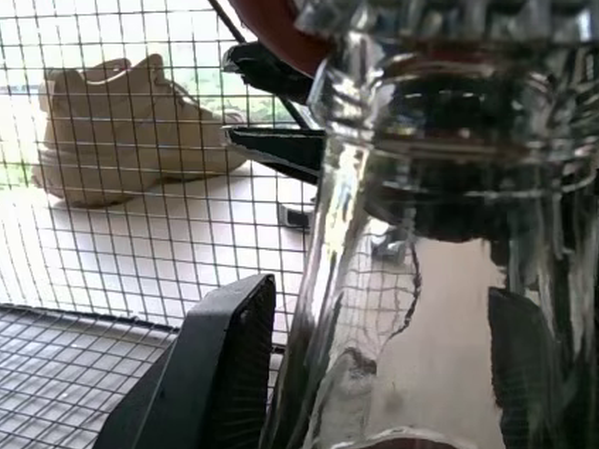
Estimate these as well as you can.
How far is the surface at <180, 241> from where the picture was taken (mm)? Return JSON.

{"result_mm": 443}

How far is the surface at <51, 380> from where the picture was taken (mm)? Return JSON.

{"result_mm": 289}

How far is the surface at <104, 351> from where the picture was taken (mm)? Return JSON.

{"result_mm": 310}

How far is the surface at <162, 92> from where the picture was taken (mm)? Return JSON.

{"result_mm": 557}

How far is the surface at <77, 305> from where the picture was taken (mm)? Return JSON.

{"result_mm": 357}

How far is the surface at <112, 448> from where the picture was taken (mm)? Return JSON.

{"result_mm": 63}

